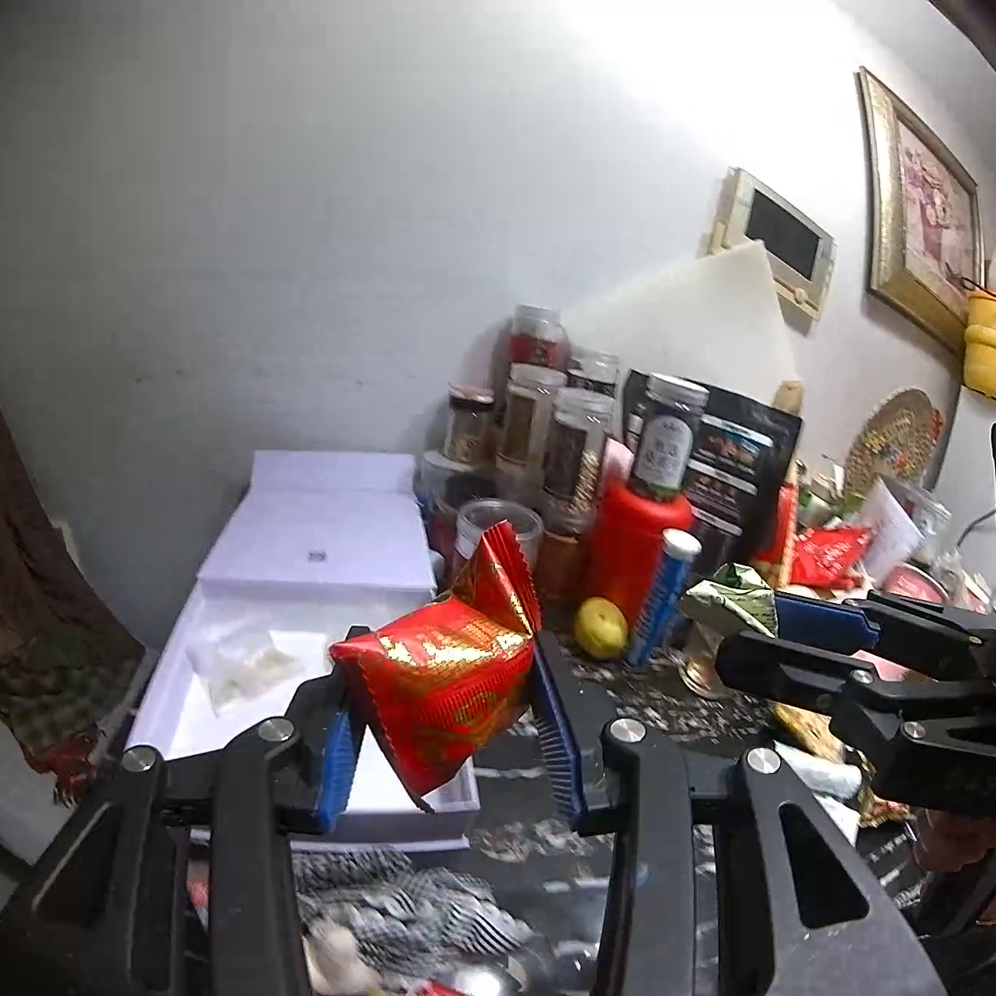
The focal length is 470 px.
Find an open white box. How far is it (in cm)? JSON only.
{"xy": [311, 606], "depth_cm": 41.5}
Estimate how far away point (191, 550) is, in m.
0.702
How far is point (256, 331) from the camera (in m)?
0.558
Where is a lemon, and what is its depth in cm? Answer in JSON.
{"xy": [602, 625], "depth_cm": 42.5}
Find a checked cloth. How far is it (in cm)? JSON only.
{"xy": [403, 912], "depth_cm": 17.2}
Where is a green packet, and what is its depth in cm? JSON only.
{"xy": [732, 606], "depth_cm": 12.3}
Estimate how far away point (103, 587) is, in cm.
73.7
